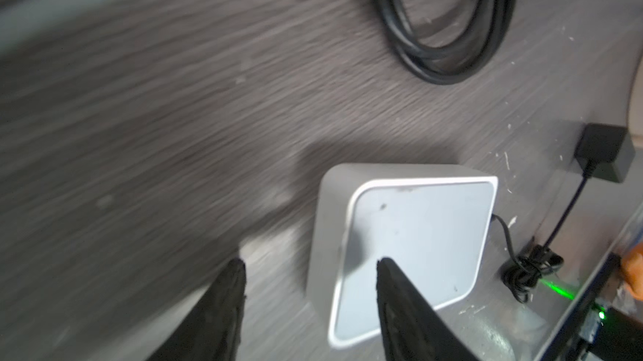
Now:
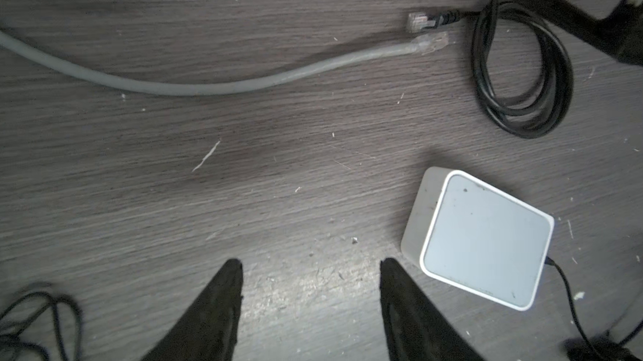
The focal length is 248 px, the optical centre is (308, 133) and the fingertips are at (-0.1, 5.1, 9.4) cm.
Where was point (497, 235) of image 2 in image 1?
[433, 236]
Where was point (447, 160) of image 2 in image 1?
[354, 147]
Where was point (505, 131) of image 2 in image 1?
[430, 82]
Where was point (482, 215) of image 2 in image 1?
[409, 224]
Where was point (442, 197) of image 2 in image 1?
[348, 235]
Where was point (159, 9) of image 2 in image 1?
out of view
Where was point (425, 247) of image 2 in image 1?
[334, 317]
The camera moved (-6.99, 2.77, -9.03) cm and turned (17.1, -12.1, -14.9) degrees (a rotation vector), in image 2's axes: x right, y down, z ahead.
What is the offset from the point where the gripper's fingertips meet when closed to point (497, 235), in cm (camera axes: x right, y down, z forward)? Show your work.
Same point in image 1: (433, 236)
Lens distortion: small
With the camera's turn undone = (433, 236) rotated by (-17.1, 12.1, 14.9) degrees = (493, 419)
Parallax in y = 419 - 235 = 184 px
Pixels from centre = 419 - 133 = 286 px
Depth = (focal length * move down - pixels from centre * move ahead) / parallax = (248 * 2.77 - 286 * (-9.03)) / 184 = (686.96 - (-2582.58)) / 184 = 3269.54 / 184 = 17.8 cm
Right of the camera: about 13.6 cm
Down from the camera: about 6.9 cm
From the fingertips = (right, down, depth) - fingertips = (13.6, 6.9, 17.8) - (-0.1, 5.1, 9.4) = (13.7, 1.8, 8.4) cm
Between the fingers? no
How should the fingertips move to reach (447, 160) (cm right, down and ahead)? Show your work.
Same point in image 1: (354, 147)
Lens distortion: small
With the camera's turn undone = (354, 147) rotated by (-17.1, 12.1, 14.9) degrees = (400, 249)
Parallax in y = 249 - 160 = 89 px
Pixels from centre = 249 - 133 = 116 px
Depth = (focal length * move down - pixels from centre * move ahead) / parallax = (248 * 2.77 - 116 * (-9.03)) / 89 = (686.96 - (-1047.48)) / 89 = 1734.44 / 89 = 19.5 cm
Right of the camera = (x - centre x) * depth / focal length = (447 - 308) * 19.5 / 248 = 10.9 cm
Down from the camera = (y - centre y) * depth / focal length = (160 - 133) * 19.5 / 248 = 2.1 cm
From the fingertips = (right, down, depth) - fingertips = (10.9, 2.1, 19.5) - (-0.1, 5.1, 9.4) = (11.0, -3.0, 10.1) cm
Between the fingers? no
